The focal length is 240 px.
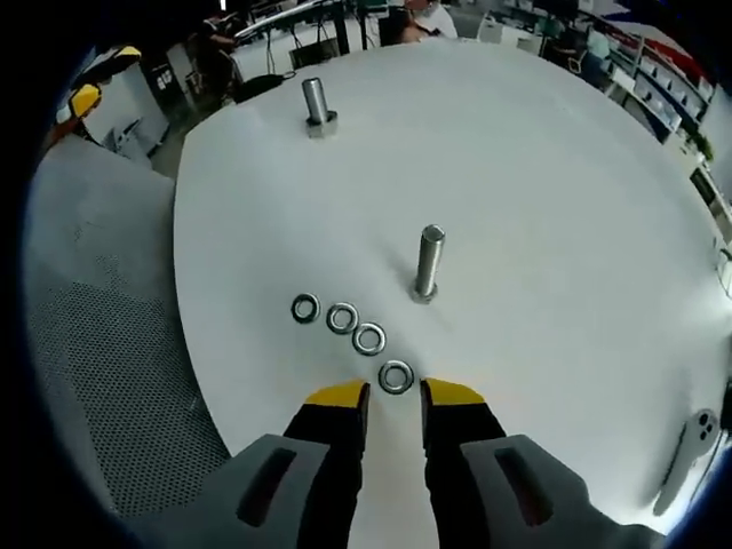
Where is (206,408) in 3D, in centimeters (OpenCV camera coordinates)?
(-12.7, 9.4, 11.6)

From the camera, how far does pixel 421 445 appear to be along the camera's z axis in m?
0.106

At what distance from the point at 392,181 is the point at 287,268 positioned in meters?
0.104

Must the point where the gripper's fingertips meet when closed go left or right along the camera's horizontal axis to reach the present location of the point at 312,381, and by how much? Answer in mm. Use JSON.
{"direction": "left", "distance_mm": 53}

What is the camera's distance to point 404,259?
0.152m

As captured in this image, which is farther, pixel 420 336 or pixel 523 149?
pixel 523 149

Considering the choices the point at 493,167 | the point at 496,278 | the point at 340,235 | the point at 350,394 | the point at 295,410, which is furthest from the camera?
the point at 493,167

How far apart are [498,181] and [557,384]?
6.39 inches

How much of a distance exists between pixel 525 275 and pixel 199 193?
1.082 feet

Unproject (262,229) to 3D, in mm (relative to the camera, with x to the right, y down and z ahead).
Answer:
(-98, -37, 172)

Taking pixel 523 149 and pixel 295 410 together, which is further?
pixel 523 149

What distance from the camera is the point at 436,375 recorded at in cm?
12.2

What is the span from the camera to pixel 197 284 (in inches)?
6.16

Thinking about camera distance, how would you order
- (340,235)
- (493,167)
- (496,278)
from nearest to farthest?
(496,278) → (340,235) → (493,167)

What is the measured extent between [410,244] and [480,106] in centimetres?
23.9

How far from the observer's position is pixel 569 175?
0.598 feet

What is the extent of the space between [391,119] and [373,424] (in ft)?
0.907

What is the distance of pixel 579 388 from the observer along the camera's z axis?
10.7 cm

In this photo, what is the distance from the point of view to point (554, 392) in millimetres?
109

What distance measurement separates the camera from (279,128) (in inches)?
9.55

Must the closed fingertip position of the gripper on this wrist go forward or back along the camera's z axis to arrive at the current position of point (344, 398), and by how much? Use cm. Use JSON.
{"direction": "back", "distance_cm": 4.2}

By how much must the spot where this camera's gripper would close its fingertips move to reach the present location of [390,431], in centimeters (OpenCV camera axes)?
(-0.9, 2.8, -1.7)

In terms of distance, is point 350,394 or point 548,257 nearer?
point 350,394

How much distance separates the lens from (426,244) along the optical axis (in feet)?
0.301

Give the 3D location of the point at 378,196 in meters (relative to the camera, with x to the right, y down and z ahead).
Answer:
(-0.006, -0.060, 0.176)

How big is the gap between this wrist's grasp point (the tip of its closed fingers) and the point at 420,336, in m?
0.023
